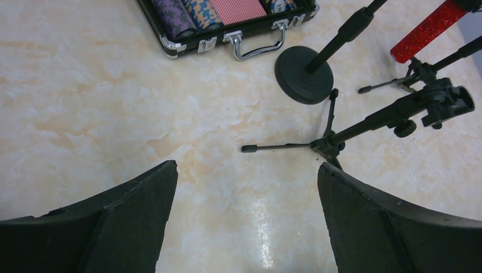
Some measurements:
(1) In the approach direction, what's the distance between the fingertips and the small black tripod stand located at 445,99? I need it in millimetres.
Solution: 90 mm
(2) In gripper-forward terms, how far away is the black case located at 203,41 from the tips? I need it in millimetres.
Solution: 245 mm
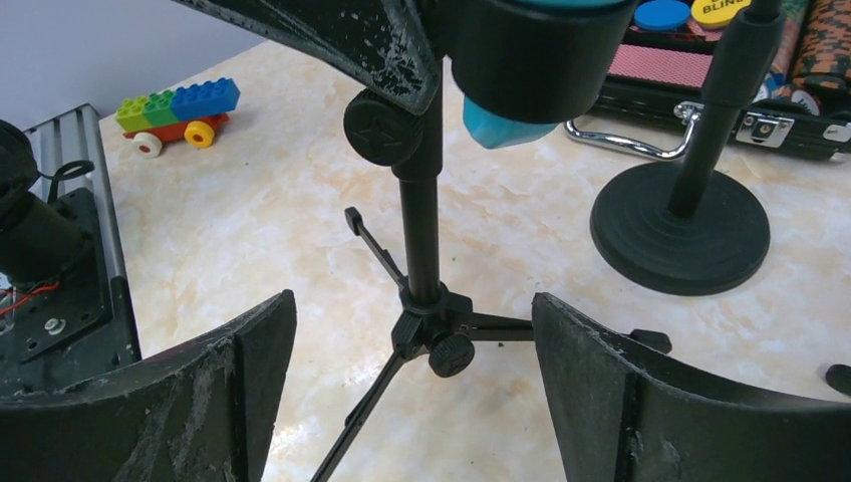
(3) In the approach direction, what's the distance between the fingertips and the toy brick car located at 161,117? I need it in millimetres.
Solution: 317 mm
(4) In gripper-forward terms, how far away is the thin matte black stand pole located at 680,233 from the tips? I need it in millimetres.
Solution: 105 mm
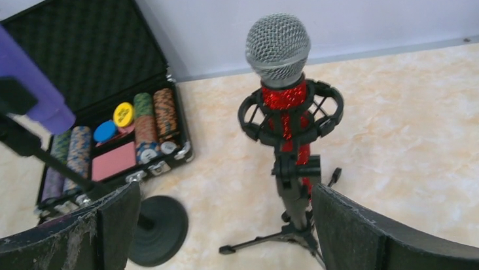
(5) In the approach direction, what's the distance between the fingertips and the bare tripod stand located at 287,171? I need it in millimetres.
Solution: 46 mm
